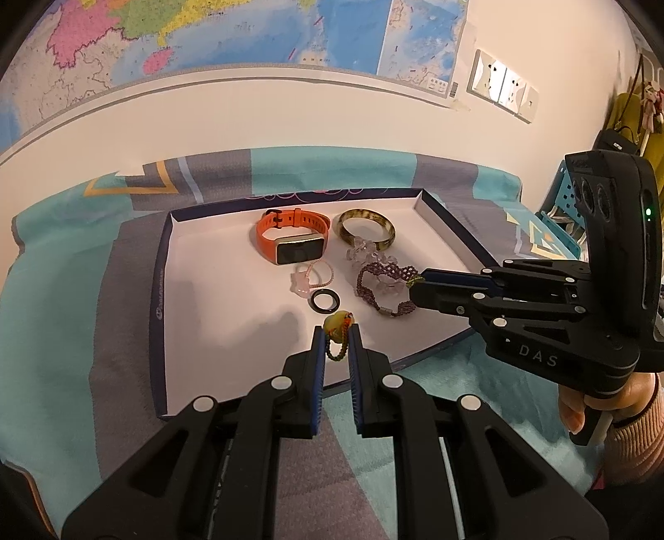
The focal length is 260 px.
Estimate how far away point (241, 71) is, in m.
0.213
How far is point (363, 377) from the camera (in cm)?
8.3
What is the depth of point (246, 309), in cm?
17.9
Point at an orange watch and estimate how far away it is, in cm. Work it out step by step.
Position in the image: (298, 248)
Opposite edges: (256, 238), (327, 234)
Apparent size = √((327 - 256)² + (238 - 234)²) = 71 px
Real size ≈ 6.1 cm
Distance from the camera = focal length × real size / apparent size = 260 × 6.1 / 71 = 22.3 cm
